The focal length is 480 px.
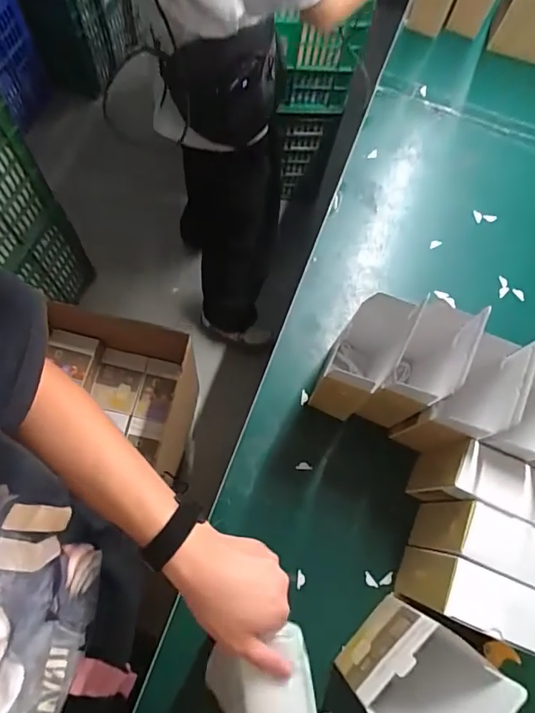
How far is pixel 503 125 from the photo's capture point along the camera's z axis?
95.1 centimetres

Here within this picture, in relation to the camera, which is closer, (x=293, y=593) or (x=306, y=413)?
(x=293, y=593)

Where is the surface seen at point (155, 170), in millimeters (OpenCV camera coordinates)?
(-370, -614, 1569)

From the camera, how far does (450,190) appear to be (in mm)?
893

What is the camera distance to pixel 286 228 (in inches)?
72.48

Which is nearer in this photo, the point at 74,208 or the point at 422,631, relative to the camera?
the point at 422,631

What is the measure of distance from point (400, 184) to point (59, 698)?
0.892 m

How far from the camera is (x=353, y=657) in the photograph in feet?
1.977

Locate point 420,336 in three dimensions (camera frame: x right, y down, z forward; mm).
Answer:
(213, -27, 679)

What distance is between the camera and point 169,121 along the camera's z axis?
0.897m

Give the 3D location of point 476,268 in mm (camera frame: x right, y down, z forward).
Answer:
(365, -153, 858)

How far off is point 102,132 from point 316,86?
0.705 meters

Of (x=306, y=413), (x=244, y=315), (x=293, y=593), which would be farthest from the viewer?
(x=244, y=315)

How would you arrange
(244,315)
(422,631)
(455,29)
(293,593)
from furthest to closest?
(244,315) → (455,29) → (293,593) → (422,631)

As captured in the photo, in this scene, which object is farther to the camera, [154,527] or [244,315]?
[244,315]

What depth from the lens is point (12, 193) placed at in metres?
1.023

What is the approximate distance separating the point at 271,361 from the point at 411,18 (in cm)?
79.2

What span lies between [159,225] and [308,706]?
155.9 cm

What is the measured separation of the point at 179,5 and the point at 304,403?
65.0 centimetres

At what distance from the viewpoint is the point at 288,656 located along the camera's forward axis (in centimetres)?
41.7

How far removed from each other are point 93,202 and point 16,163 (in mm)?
683

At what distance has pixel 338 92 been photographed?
129.0cm

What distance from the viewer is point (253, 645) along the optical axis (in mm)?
394
